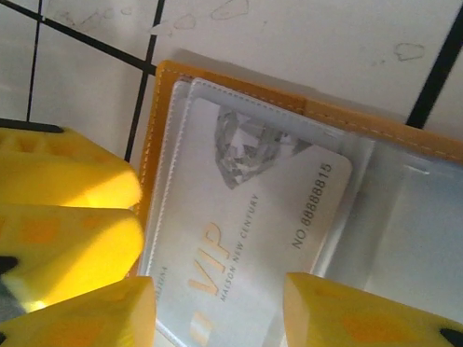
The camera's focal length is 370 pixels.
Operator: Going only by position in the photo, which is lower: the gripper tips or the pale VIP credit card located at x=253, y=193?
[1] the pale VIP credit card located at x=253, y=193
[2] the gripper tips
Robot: [2]
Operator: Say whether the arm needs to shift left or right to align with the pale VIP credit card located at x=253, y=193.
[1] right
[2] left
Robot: [1]
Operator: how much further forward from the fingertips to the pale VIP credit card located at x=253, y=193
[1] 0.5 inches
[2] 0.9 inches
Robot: [2]
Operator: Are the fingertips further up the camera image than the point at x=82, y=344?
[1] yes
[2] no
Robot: [1]
